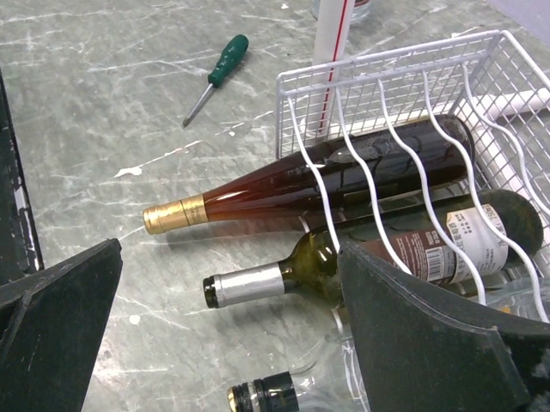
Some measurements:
Question: If x were measured rightward from the left edge, which of the wine rack seen at 468,76 and the image centre would have the higher x, the object or the centre?
Answer: The object

Question: Should the camera pan left to bring the wine rack seen at 468,76 to the centre of the shot?
Answer: No

